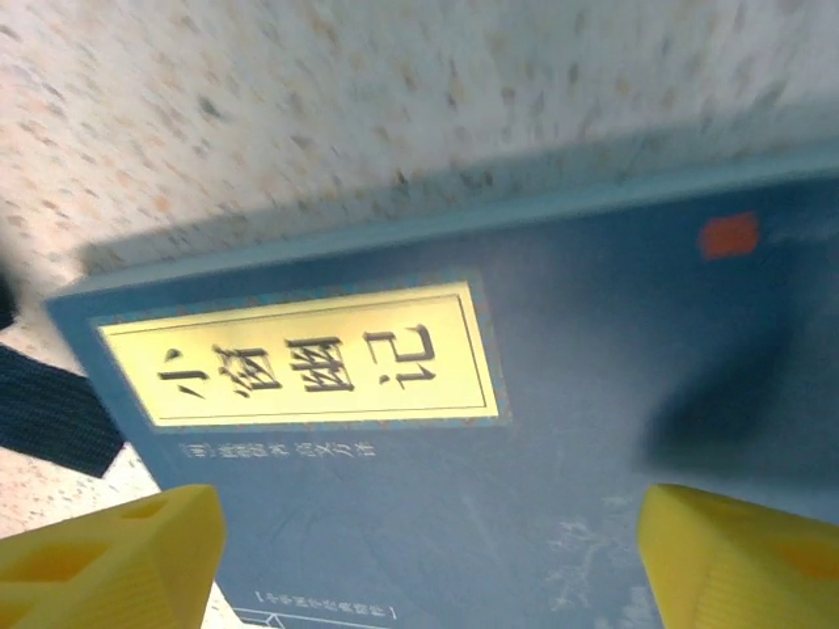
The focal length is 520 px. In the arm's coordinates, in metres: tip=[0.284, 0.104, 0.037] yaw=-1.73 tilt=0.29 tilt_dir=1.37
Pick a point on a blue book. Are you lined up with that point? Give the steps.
Blue book: at (551, 419)
Going straight down, the gripper lands at: (454, 443)
Gap right in the picture ≈ 0.019 m
Gap up in the picture ≈ 0.010 m
Picture right, in the arm's axes = (cos(yaw), sin(yaw)) = (cos(-1.73), sin(-1.73)) = (-0.159, -0.987)
Picture up, in the arm's axes = (-sin(yaw), cos(yaw)) = (0.987, -0.159)
Move = gap right × picture right + gap up × picture up = 0.019 × (-0.159, -0.987) + 0.010 × (0.987, -0.159) = (0.007, -0.020) m
Goal = tip + move = (0.284, 0.104) + (0.007, -0.020) = (0.291, 0.084) m
Distance to move = √(0.007² + (-0.020)²) = 0.021 m
Lined up (within 0.02 m)? 0.021 ≥ 0.02, so no
